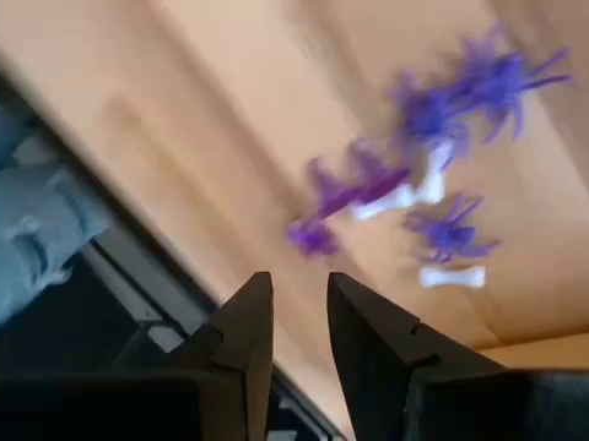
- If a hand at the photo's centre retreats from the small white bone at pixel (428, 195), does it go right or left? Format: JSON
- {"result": "left"}
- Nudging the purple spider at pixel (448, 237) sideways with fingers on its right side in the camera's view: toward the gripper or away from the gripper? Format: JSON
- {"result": "toward the gripper"}
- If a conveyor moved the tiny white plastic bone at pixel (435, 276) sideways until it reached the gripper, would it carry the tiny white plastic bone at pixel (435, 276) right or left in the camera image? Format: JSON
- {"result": "left"}
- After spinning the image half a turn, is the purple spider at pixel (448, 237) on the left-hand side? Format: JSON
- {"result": "yes"}
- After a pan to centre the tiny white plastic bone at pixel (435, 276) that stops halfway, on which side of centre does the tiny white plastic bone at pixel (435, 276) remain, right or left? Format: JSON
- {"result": "right"}
